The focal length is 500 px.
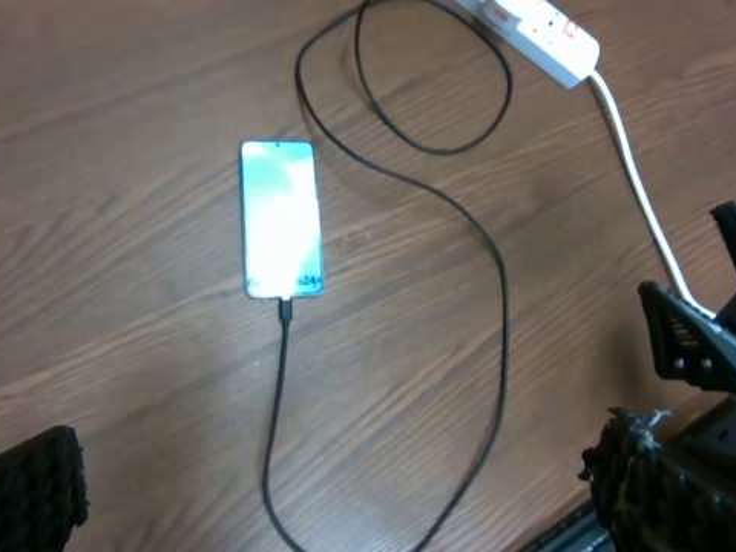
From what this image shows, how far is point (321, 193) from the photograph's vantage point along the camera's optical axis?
511 millimetres

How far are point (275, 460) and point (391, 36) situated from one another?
0.470 metres

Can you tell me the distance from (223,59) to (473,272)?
0.345 metres

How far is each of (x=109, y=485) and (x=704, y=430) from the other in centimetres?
59.9

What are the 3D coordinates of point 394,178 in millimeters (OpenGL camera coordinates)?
(27, 104, -538)

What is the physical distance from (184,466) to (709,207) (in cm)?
67.7

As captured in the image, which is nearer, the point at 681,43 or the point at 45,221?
the point at 45,221

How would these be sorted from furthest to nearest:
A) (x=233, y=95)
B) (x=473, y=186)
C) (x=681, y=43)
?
1. (x=681, y=43)
2. (x=473, y=186)
3. (x=233, y=95)

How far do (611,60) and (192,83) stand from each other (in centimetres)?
51.3

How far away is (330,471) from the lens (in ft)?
1.542

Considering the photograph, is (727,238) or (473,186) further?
(473,186)

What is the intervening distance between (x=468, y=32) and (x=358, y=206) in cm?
26.1

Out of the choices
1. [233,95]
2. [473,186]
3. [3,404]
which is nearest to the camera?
[3,404]

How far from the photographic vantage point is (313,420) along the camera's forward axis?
0.472m

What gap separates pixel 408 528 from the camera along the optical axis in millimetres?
483

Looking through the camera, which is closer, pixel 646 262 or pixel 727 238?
pixel 727 238

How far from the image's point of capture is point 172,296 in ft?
1.485

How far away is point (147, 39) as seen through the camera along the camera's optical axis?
487 mm

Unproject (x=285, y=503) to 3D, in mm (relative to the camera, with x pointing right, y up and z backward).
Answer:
(-76, -210, -453)

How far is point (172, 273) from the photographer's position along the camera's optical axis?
17.96 inches

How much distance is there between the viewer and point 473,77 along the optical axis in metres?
0.588

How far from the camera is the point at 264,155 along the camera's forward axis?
492mm

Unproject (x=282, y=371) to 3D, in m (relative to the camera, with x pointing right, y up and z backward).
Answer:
(-0.082, -0.091, -0.469)
